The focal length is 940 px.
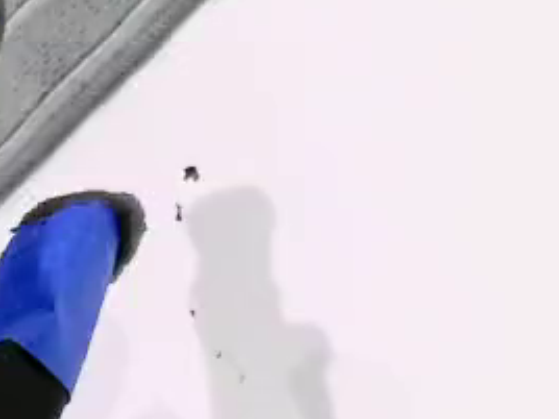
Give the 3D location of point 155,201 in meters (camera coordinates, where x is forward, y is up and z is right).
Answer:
(0.206, 0.002, -0.027)

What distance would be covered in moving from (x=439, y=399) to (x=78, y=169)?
0.308ft

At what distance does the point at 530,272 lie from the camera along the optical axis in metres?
0.174

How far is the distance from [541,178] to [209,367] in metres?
0.075

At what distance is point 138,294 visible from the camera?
0.675 feet

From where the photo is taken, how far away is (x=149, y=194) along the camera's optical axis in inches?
8.14

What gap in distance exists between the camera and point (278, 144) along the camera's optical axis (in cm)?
19.5

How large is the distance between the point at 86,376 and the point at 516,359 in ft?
0.300

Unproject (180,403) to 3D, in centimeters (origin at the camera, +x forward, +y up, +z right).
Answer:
(19.9, -4.0, -2.1)

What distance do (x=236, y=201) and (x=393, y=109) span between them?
0.123 ft

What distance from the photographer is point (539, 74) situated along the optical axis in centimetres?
17.6

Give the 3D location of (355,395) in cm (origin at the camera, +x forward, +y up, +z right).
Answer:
(18.3, -3.4, 1.4)

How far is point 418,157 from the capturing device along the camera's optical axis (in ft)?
0.600

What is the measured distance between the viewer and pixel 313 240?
19.0 centimetres

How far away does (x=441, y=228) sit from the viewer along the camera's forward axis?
180mm

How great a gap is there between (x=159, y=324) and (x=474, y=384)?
6.6 cm

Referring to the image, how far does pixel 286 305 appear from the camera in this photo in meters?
0.190

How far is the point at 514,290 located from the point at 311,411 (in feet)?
0.145
